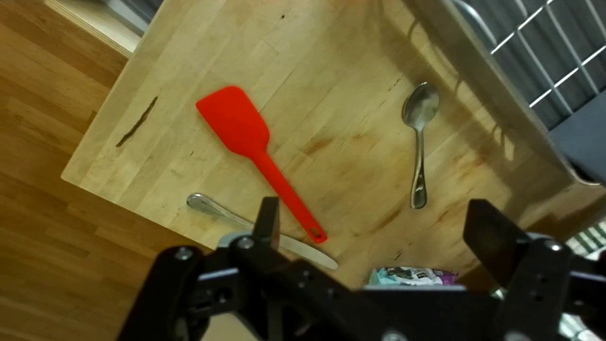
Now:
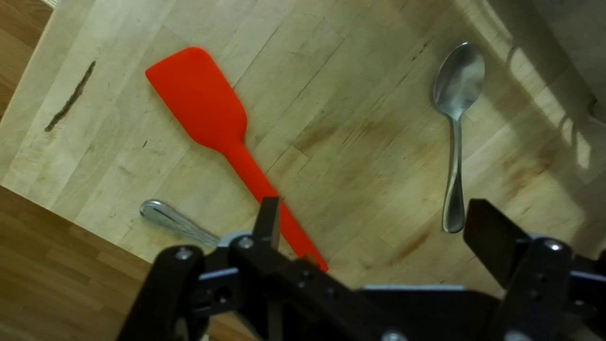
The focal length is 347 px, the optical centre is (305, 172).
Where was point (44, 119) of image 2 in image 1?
[116, 138]
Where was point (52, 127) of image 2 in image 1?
[121, 144]
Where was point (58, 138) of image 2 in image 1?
[126, 151]
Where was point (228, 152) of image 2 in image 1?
[255, 158]
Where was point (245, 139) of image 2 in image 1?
[267, 148]
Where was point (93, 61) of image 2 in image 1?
[156, 97]
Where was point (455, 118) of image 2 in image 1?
[419, 130]
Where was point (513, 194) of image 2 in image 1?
[461, 179]
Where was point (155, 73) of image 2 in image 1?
[202, 104]
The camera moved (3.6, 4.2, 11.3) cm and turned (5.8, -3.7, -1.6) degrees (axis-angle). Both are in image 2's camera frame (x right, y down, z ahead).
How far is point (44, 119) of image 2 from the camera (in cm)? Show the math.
In image 1: (116, 138)
Lens distortion: small
Without the rotation = (116, 138) rotated by (-5.8, 3.7, 1.6) degrees = (146, 169)
Disparity in x = 146 − 44 = 102 px
Pixels from centre = 146 − 305 = -159 px
Depth = (focal length × move right − pixels from centre × move ahead) / disparity = (347 × 3.6 − (-159) × 11.3) / 102 = (1249.2 − (-1796.7)) / 102 = 3045.9 / 102 = 29.9 cm
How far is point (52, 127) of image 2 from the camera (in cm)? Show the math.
In image 1: (121, 144)
Lens distortion: small
Without the rotation = (121, 144) rotated by (-5.8, 3.7, 1.6) degrees = (150, 175)
Disparity in x = 150 − 52 = 98 px
Pixels from centre = 150 − 305 = -155 px
Depth = (focal length × move right − pixels from centre × move ahead) / disparity = (347 × 3.6 − (-155) × 11.3) / 98 = (1249.2 − (-1751.5)) / 98 = 3000.7 / 98 = 30.6 cm
